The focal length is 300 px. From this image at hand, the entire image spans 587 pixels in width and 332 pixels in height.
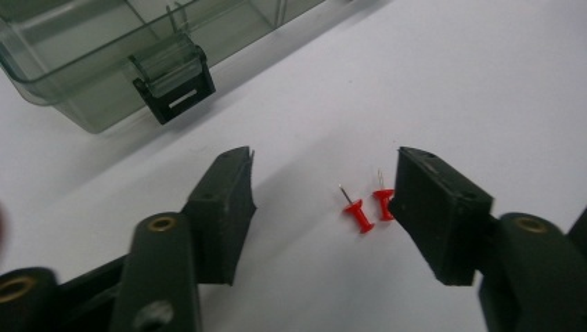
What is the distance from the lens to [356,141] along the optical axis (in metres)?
0.140

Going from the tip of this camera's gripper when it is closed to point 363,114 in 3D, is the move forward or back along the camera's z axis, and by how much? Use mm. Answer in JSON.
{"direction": "forward", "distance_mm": 32}

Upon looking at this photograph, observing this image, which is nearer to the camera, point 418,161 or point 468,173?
point 418,161

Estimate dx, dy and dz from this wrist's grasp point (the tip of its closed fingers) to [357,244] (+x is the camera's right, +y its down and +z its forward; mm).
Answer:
(17, 27, 14)

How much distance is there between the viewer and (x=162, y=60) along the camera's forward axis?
0.321 feet

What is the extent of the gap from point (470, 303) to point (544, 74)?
13.9cm

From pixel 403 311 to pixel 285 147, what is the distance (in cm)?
8.4

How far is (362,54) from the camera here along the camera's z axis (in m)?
0.155

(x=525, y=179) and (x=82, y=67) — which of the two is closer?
(x=82, y=67)

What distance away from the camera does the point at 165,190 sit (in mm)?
120

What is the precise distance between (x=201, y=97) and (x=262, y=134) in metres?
0.030

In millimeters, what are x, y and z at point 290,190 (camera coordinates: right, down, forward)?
(-1, 11, 128)

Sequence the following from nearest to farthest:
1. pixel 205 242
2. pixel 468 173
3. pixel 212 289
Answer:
1. pixel 205 242
2. pixel 212 289
3. pixel 468 173

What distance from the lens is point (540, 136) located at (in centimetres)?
15.8

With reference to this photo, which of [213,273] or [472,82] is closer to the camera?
[213,273]

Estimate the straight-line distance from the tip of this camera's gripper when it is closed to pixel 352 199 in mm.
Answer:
26

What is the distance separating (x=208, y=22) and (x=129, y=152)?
61 millimetres

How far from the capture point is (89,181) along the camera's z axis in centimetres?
11.7

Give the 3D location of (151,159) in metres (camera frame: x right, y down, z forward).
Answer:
(-0.058, -0.002, 0.123)

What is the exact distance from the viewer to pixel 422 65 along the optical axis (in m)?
0.159

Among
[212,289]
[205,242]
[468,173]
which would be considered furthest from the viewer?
[468,173]

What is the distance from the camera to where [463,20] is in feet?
0.569

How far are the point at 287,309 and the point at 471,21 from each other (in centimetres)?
18.6

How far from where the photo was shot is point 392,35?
16.2cm

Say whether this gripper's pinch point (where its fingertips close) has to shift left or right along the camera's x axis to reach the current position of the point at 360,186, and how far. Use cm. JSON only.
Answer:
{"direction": "right", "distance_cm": 2.0}

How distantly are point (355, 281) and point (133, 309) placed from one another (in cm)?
9.3

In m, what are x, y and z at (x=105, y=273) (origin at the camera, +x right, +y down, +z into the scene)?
(-0.038, 0.022, 0.061)
